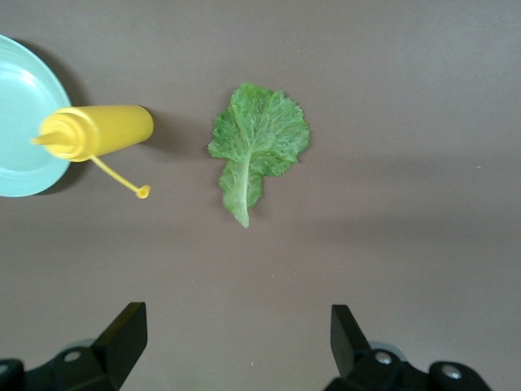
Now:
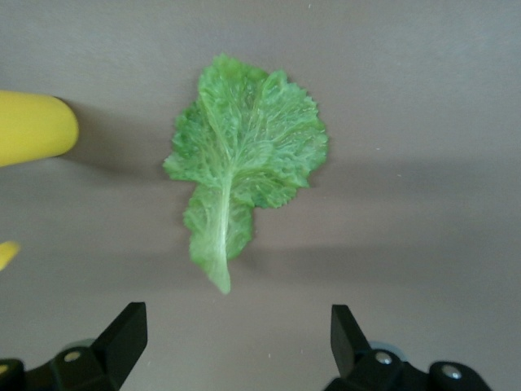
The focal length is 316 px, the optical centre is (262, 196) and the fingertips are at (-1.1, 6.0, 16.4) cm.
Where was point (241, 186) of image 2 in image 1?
[255, 161]
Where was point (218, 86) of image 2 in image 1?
[242, 101]
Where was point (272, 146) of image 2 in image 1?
[275, 136]
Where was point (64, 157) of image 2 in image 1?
[143, 144]
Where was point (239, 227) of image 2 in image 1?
[254, 187]
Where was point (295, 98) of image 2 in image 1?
[289, 107]
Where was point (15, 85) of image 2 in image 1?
[115, 99]
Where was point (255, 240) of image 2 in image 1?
[264, 197]
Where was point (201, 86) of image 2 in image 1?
[232, 101]
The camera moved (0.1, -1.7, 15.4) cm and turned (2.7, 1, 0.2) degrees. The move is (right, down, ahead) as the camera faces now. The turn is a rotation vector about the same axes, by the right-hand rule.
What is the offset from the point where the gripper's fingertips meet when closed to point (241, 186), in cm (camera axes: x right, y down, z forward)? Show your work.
Match in image 1: (255, 161)
Lens distortion: small, but the parallax is too slight for a reliable depth
Depth ≈ 25.0 cm
Right of the camera = (x - centre x) × depth / focal length = (241 - 262) × 25.0 / 316 = -1.7 cm
Down from the camera = (y - centre y) × depth / focal length = (186 - 196) × 25.0 / 316 = -0.8 cm
Offset = (right, down, depth) - fingertips = (-1.7, -0.8, 25.0) - (-1.1, 6.0, 16.4) = (-0.6, -6.8, 8.6) cm
Between the fingers? no
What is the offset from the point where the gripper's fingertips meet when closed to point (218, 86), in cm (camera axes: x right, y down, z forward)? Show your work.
Match in image 1: (242, 101)
Lens distortion: small
Without the rotation = (242, 101) rotated by (-2.7, -1, -0.2) degrees = (236, 117)
Shift in y = 117 - 86 = 31 px
Pixels from centre = 117 - 196 = -79 px
Depth = (focal length × move down - pixels from centre × move ahead) / shift = (316 × (-1.7) - (-79) × 15.4) / 31 = (-537.2 - (-1216.6)) / 31 = 679.4 / 31 = 21.9 cm
Right of the camera = (x - centre x) × depth / focal length = (218 - 262) × 21.9 / 316 = -3.0 cm
Down from the camera = (y - centre y) × depth / focal length = (86 - 196) × 21.9 / 316 = -7.6 cm
Offset = (right, down, depth) - fingertips = (-3.0, -7.6, 21.9) - (-1.1, 6.0, 16.4) = (-1.9, -13.6, 5.5) cm
Between the fingers? no
